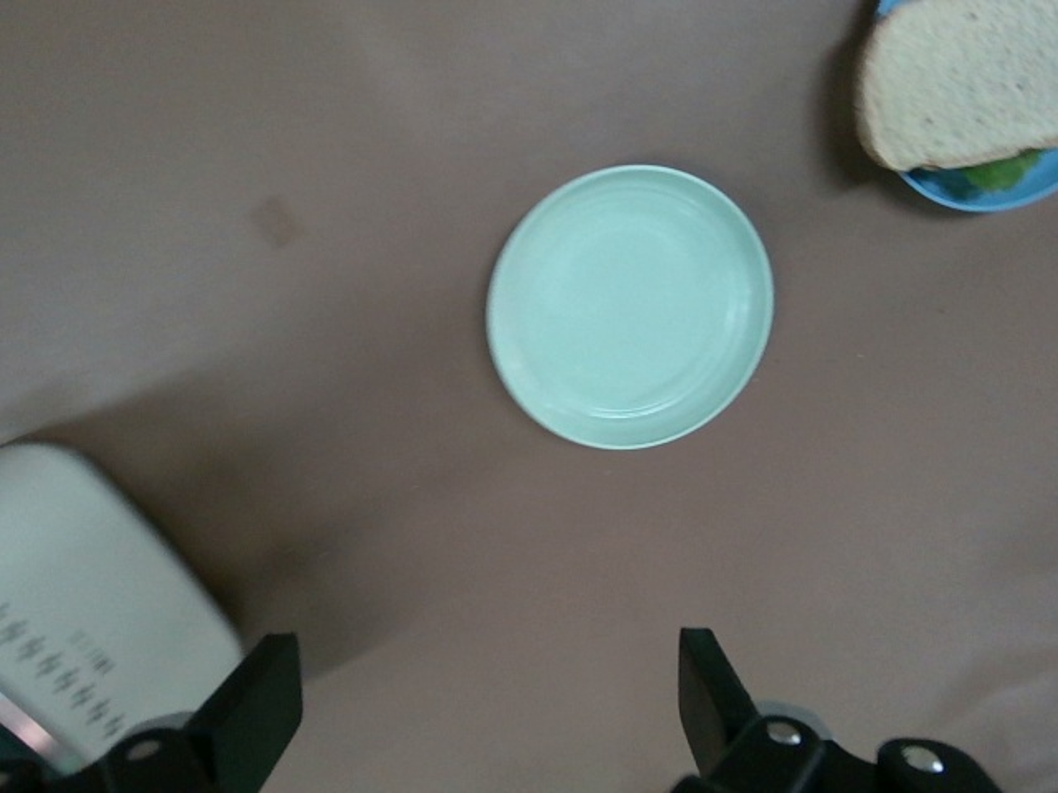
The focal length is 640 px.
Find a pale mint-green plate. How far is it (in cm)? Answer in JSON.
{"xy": [629, 306], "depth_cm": 46.0}
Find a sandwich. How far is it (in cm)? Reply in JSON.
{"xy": [967, 75], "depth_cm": 40.1}
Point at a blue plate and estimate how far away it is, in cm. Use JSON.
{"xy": [994, 190], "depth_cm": 44.1}
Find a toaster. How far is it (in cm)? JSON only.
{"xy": [83, 579], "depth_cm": 39.8}
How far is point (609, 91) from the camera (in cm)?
41.7
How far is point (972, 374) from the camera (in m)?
0.51
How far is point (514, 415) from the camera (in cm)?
48.7
